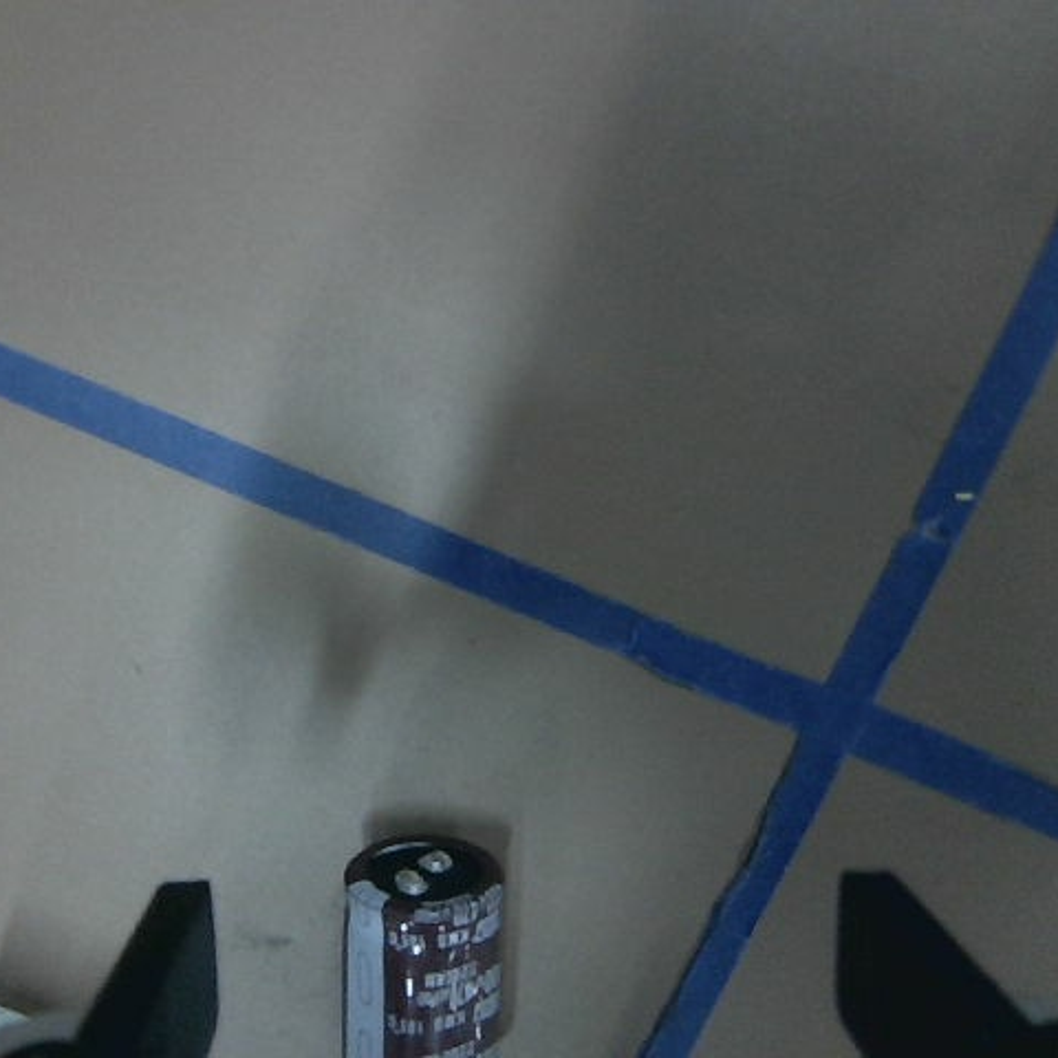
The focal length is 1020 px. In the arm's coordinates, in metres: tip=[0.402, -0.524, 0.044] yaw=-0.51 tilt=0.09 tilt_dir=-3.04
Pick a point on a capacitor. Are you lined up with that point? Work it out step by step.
Capacitor: pixel (426, 953)
Spot straight below the gripper: (516, 787)
Gap right in the image ≈ -0.015 m
Gap up in the image ≈ -0.020 m
Image right, in the arm's axes = (cos(yaw), sin(yaw)) = (cos(-0.51), sin(-0.51)) = (0.873, -0.488)
Image up, in the arm's axes = (-sin(yaw), cos(yaw)) = (0.488, 0.873)
Move = gap right · image right + gap up · image up = -0.015 · (0.873, -0.488) + (-0.020) · (0.488, 0.873) = (-0.023, -0.010) m
Goal = tip + move = (0.402, -0.524) + (-0.023, -0.010) = (0.379, -0.534) m
Distance to move = √((-0.023)² + (-0.010)²) = 0.025 m
Lined up (within 0.02 m)? 0.025 ≥ 0.02, so no
